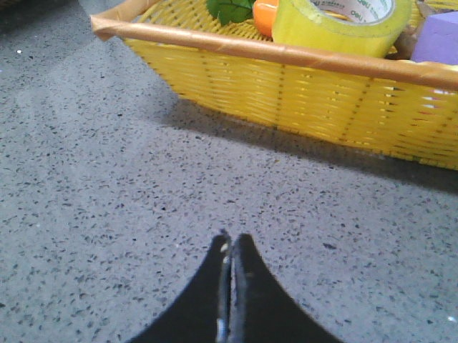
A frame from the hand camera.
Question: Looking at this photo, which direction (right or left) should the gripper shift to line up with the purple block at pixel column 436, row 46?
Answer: Right

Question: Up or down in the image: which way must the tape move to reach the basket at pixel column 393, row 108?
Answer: Down

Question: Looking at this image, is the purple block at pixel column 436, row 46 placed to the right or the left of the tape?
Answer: Right

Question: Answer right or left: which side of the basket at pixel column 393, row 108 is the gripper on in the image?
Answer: Left

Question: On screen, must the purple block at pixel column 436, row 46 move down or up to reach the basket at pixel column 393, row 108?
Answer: Down

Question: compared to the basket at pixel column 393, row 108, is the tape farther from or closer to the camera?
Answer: Farther

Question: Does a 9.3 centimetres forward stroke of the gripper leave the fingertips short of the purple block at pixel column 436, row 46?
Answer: Yes

